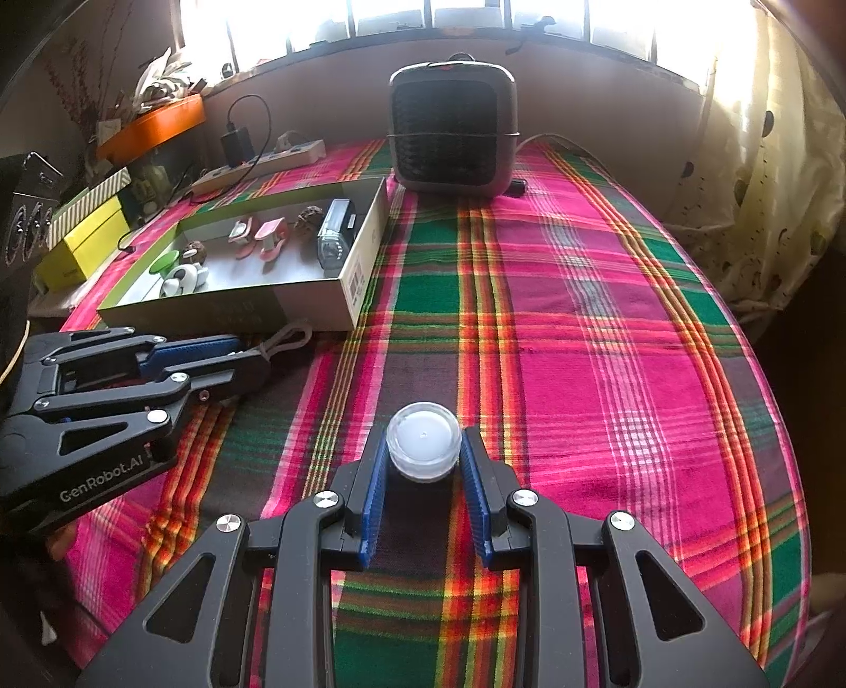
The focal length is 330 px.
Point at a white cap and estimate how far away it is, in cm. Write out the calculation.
Location: (424, 433)
Opposite edges: (387, 441), (460, 441)
Size in the image = 460 - 387 = 73 px
True size ≈ 2.6 cm
Distance from the camera = focal length · true size / size in the image = 330 · 2.6 / 73 = 11.8 cm
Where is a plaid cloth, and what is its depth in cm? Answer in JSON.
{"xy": [550, 314], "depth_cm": 17.5}
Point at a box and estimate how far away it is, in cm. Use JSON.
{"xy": [248, 295], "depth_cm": 15.8}
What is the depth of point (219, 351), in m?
0.14
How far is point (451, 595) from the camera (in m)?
0.09
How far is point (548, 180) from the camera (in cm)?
32.1
